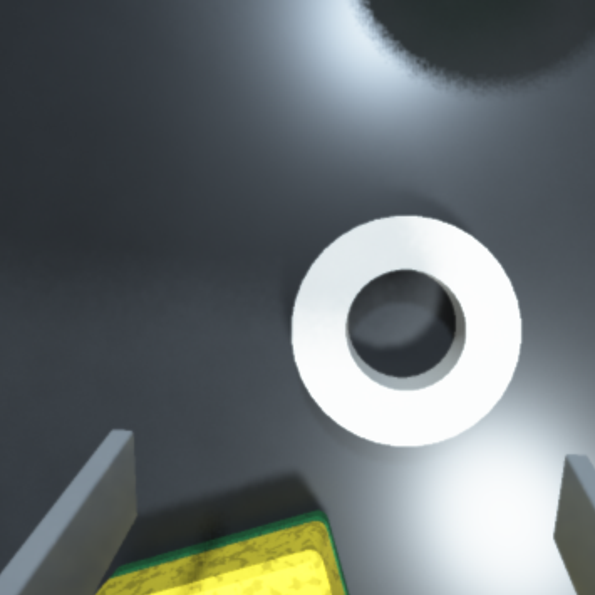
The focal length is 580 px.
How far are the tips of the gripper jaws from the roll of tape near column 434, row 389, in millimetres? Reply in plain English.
Measured from the fingertips, the roll of tape near column 434, row 389 is 62 millimetres away.
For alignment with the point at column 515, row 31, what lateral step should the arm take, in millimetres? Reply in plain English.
The side offset from the fingertips to the point at column 515, row 31 works out to 47 millimetres to the right.
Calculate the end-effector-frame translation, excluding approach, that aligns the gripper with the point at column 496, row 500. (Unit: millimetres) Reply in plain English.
For a straight-on approach to the point at column 496, row 500, shift the end effector 41 millimetres to the right and 53 millimetres down.
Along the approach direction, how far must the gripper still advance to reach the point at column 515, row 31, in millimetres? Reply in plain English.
The forward distance from the fingertips along the approach axis to the point at column 515, row 31 is 104 millimetres.
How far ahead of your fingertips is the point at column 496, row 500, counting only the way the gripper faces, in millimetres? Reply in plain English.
The gripper's remaining advance to be level with the point at column 496, row 500 is 65 millimetres.
